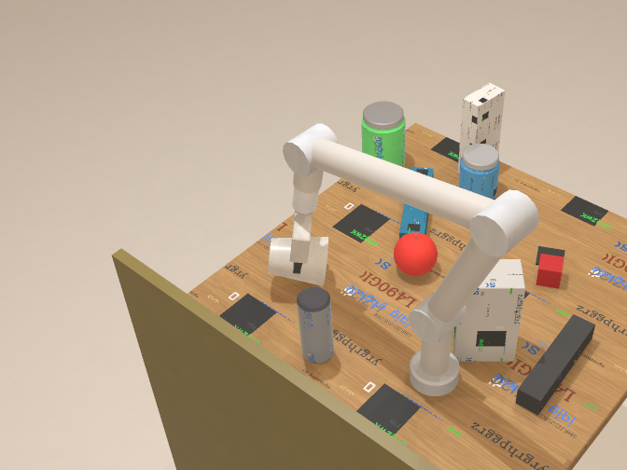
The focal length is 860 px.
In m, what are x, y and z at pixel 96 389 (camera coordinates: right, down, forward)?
(-0.598, 0.426, 2.407)

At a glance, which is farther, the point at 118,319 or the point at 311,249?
the point at 118,319

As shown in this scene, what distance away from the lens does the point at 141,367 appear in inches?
96.58

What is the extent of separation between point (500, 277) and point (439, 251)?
0.994 ft

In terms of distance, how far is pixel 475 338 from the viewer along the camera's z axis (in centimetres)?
136.3

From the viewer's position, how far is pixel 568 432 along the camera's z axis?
1293mm

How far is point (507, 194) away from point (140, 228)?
78.77 inches

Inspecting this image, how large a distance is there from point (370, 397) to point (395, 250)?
0.29 meters

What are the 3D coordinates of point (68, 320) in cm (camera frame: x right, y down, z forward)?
(-73.0, 25.5, 260.5)

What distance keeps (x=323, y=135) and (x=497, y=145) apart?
557 millimetres

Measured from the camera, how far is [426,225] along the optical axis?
64.21 inches

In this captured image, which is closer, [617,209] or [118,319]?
[118,319]

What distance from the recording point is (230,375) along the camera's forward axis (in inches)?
51.75

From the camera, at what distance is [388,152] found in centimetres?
171.2

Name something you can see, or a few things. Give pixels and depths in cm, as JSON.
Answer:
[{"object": "block", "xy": [550, 270], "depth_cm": 148.7}, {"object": "can", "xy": [315, 324], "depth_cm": 135.0}, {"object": "jar", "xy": [383, 131], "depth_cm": 168.0}, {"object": "box", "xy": [481, 117], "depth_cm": 164.4}]

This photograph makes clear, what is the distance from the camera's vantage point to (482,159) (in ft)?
5.34

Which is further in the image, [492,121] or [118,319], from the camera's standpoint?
[118,319]

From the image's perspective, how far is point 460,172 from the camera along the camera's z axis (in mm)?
1665
